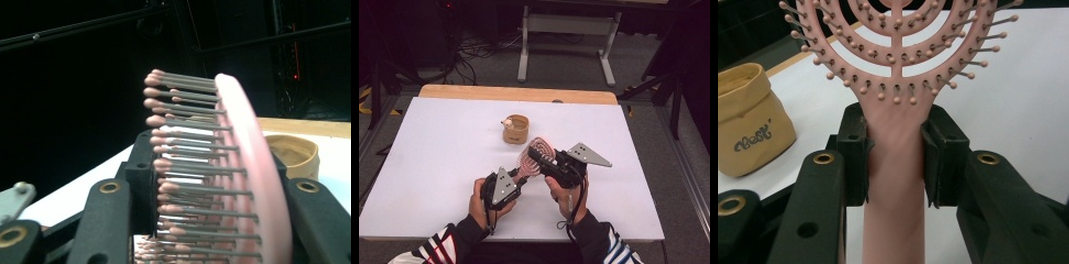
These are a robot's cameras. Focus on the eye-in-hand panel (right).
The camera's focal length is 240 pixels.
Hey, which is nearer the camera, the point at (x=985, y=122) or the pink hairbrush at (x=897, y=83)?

The pink hairbrush at (x=897, y=83)

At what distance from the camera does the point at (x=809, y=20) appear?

8.3 cm

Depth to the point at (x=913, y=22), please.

8.7 cm

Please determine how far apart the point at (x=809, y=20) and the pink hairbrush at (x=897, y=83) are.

3.9 cm

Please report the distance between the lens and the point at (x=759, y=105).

19.8 cm

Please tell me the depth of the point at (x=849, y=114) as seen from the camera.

9.6 cm

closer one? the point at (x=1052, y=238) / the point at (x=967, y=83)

The point at (x=1052, y=238)

